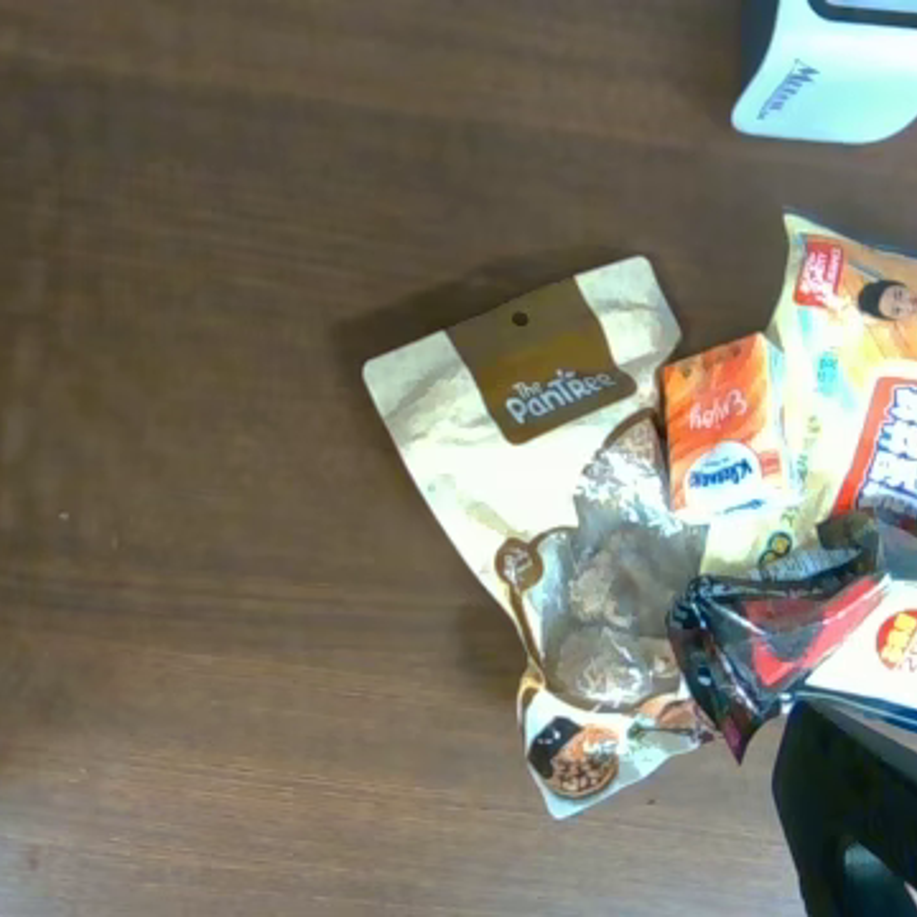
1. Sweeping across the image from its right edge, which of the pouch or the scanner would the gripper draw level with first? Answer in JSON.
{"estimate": "the scanner"}
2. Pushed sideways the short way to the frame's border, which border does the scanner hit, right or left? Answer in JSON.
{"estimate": "right"}
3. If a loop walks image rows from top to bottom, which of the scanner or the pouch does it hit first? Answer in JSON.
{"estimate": "the scanner"}
